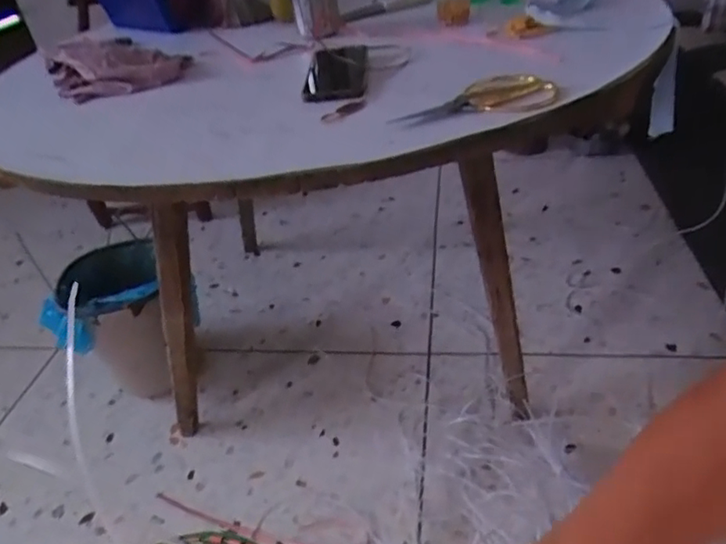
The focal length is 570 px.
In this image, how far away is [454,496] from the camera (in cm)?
90.6

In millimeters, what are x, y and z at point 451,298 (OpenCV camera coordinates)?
(204, 63, 1316)

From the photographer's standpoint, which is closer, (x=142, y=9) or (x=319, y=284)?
(x=142, y=9)

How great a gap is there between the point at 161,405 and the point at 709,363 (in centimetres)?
111.0

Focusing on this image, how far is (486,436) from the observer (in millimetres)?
985

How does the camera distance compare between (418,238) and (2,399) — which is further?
(418,238)

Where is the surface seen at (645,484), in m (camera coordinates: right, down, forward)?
(0.149, 0.112, 0.299)

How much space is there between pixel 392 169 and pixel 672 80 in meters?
0.467

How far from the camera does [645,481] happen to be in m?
0.301

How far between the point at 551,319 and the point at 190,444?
2.529 ft

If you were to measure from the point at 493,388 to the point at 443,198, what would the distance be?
0.705 m

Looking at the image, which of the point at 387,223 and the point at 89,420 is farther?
the point at 387,223

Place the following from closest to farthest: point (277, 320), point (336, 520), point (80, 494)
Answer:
point (336, 520) < point (80, 494) < point (277, 320)

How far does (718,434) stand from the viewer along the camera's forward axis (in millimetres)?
312

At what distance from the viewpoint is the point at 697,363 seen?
3.545ft

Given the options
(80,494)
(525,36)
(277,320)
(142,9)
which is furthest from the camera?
(277,320)

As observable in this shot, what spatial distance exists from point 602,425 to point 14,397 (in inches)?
47.46

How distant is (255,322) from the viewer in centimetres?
135.8

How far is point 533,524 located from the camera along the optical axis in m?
0.805

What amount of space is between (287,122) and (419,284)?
761 millimetres

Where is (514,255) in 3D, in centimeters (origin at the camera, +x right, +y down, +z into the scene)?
(38.6, -4.1, 144.6)

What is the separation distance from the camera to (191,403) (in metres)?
1.073

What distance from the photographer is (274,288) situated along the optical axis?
4.743ft
